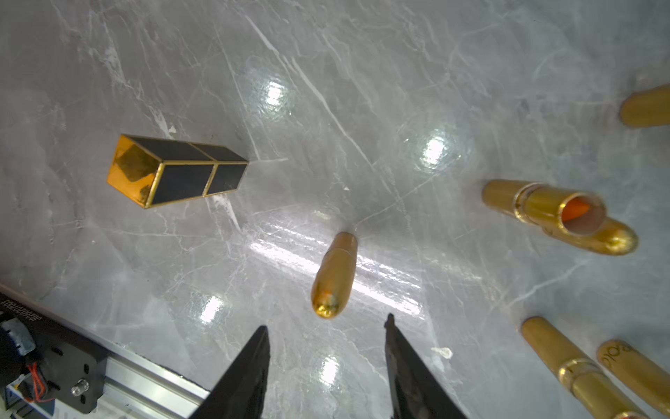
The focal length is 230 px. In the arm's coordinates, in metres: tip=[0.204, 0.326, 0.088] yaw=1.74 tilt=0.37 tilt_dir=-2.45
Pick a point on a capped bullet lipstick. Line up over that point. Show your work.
Capped bullet lipstick: at (333, 275)
Where the gripper would land: (349, 264)
Offset right in the image ≈ -0.001 m
Offset up in the image ≈ 0.018 m (as if seen from straight overhead; perspective puts the point's pixel below the landing spot)
Image right, in the arm's axes = (cos(yaw), sin(yaw)) = (cos(1.74), sin(1.74)) = (-0.168, 0.986)
Image up, in the arm's axes = (-sin(yaw), cos(yaw)) = (-0.986, -0.168)
Move = offset right × image right + offset up × image up = -0.001 × (-0.168, 0.986) + 0.018 × (-0.986, -0.168) = (-0.018, -0.004) m
Goal = tip + move = (0.204, 0.326) + (-0.018, -0.004) = (0.186, 0.322) m
Length of the move = √((-0.018)² + (-0.004)²) = 0.018 m
Lined up before the move (within 0.02 m)? 0.018 < 0.02, so yes
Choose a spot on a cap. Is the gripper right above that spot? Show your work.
Cap: at (180, 179)
Where the gripper would land: (349, 264)
Offset right in the image ≈ -0.075 m
Offset up in the image ≈ 0.058 m
Image right, in the arm's axes = (cos(yaw), sin(yaw)) = (cos(1.74), sin(1.74)) = (-0.168, 0.986)
Image up, in the arm's axes = (-sin(yaw), cos(yaw)) = (-0.986, -0.168)
Move = offset right × image right + offset up × image up = -0.075 × (-0.168, 0.986) + 0.058 × (-0.986, -0.168) = (-0.045, -0.084) m
Goal = tip + move = (0.204, 0.326) + (-0.045, -0.084) = (0.159, 0.242) m
Length of the move = √((-0.045)² + (-0.084)²) = 0.095 m
Lined up (within 0.02 m)? 0.095 ≥ 0.02, so no
